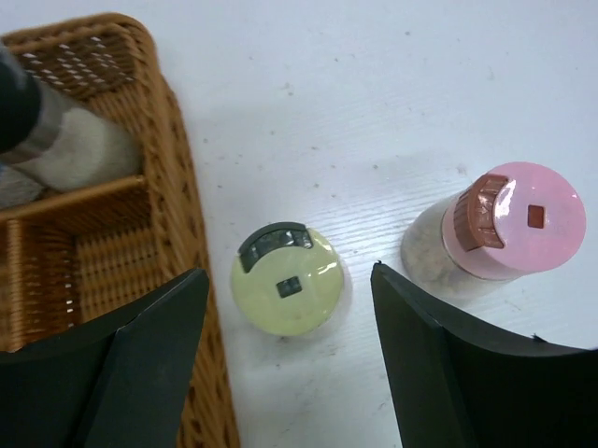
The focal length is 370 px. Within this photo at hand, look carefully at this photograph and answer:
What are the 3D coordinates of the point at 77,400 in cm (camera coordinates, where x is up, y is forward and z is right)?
(-3.1, 6.4, -3.9)

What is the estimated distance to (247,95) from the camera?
29.1 cm

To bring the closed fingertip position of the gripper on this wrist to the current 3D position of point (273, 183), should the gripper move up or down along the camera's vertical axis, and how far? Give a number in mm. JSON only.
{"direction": "up", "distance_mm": 52}

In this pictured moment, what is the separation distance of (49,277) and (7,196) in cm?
7.2

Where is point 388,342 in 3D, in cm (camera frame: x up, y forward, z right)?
(-3.9, 12.3, 2.9)

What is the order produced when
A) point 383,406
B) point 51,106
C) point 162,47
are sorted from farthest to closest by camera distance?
point 162,47 → point 383,406 → point 51,106

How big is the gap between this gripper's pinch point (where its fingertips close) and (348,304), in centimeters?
11.2

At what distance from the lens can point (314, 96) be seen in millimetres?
286

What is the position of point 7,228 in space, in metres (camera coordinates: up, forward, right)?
(-0.001, 0.227, -0.183)

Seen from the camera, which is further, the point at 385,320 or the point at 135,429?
the point at 385,320

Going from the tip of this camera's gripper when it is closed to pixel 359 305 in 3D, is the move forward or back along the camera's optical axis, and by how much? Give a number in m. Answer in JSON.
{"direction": "forward", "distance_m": 0.099}

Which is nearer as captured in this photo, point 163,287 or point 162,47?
point 163,287

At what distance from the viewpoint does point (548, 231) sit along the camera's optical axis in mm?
146

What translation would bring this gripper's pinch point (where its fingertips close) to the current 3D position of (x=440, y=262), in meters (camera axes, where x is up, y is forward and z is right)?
(0.001, 0.039, 0.077)

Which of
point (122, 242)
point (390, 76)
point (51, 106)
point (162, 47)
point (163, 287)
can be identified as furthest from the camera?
point (162, 47)

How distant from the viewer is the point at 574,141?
0.260 m

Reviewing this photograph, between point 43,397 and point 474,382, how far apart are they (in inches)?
2.72

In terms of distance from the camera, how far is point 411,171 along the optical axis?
0.266 metres

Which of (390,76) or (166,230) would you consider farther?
(390,76)

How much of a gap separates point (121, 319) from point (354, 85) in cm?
25.1

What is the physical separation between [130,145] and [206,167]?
55 mm

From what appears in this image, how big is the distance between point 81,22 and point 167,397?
0.258 meters

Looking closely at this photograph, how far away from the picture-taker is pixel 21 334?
8.07 inches

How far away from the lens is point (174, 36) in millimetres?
311

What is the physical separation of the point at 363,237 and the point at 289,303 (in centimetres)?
12.3

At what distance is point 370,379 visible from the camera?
23.7 centimetres

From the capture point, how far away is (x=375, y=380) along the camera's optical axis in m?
0.237
